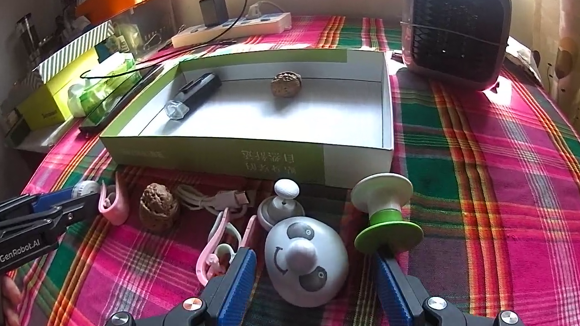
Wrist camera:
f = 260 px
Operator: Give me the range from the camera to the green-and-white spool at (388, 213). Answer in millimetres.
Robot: about 117 millimeters
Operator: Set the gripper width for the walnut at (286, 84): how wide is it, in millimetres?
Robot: about 28 millimeters
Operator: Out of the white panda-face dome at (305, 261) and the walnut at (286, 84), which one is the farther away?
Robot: the walnut
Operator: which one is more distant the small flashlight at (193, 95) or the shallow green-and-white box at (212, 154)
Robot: the small flashlight
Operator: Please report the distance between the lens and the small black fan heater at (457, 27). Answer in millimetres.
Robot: about 189 millimeters
